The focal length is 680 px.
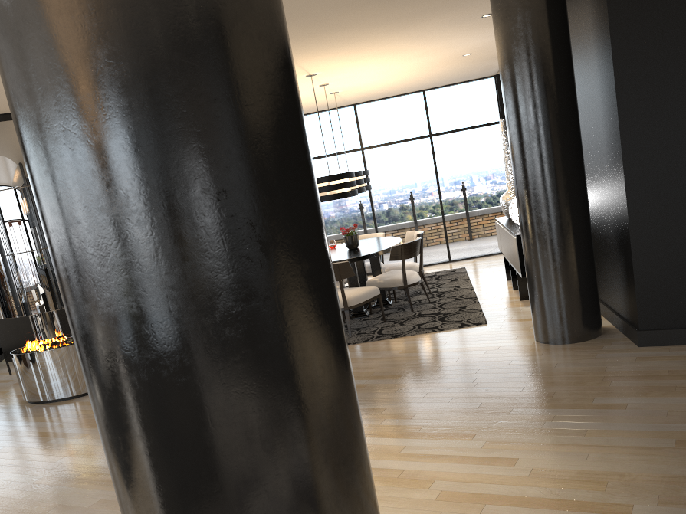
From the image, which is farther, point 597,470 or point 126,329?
point 597,470

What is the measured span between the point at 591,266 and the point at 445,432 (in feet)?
7.03

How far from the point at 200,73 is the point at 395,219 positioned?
9211mm

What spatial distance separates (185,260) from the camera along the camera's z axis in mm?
2000

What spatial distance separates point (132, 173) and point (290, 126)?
0.52 m

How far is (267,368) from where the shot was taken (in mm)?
2089

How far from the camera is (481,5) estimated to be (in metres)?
5.56

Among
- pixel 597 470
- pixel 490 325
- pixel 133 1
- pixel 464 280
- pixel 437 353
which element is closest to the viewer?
pixel 133 1

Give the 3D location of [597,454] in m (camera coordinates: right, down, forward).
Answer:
(1.31, 1.01, 3.38)

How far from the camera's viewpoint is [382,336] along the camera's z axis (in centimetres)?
674

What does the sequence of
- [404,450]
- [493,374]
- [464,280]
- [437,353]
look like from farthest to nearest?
1. [464,280]
2. [437,353]
3. [493,374]
4. [404,450]

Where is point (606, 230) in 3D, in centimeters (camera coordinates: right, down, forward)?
(216, -21, 556)

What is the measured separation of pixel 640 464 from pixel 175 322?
2417mm

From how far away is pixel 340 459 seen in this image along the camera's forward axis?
2.24m

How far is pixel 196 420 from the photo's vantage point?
2.04 m

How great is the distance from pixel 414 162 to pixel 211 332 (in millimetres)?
9222

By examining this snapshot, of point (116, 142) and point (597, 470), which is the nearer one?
point (116, 142)

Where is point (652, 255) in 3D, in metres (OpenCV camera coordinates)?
(2.22, -0.01, 4.85)

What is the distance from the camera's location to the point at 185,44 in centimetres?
197

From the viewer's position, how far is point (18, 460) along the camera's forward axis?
5.03 m

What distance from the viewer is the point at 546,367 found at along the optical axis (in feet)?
16.1

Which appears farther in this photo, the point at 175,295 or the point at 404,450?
the point at 404,450

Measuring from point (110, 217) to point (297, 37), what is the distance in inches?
152
